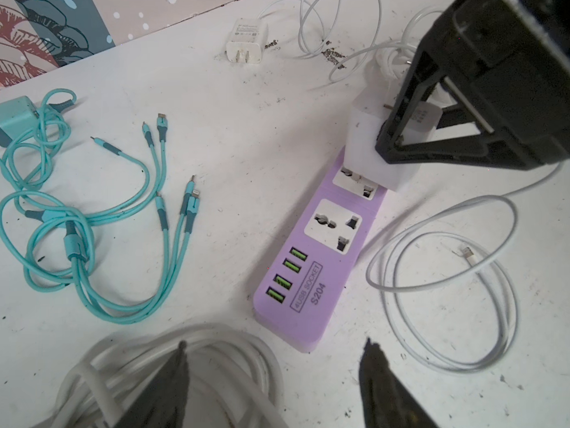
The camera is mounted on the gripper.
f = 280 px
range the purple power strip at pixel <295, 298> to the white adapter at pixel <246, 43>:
30.6 centimetres
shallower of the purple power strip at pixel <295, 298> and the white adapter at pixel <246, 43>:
The purple power strip
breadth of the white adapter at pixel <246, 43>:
4.9 centimetres
